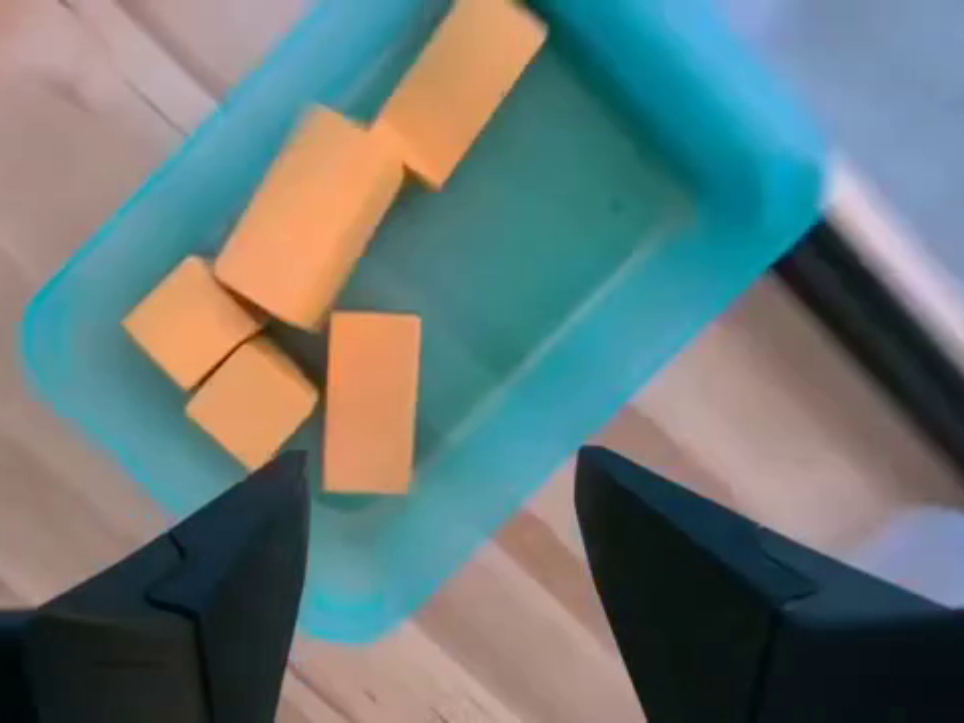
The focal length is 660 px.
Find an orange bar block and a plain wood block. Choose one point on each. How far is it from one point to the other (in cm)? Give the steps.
Orange bar block: pixel (252, 402), depth ≈ 20.4 cm
Plain wood block: pixel (189, 322), depth ≈ 20.0 cm
Difference across the image ≈ 3.1 cm
Depth difference = 20.4 − 20.0 = 0.4 cm
Total distance = √(difference across the image² + depth difference²) = √(3.1² + 0.4²) = 3.1 cm
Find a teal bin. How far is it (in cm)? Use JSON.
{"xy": [631, 193], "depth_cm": 22.5}
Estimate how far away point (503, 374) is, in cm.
23.4
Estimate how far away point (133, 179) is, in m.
0.22
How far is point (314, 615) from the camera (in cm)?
18.0
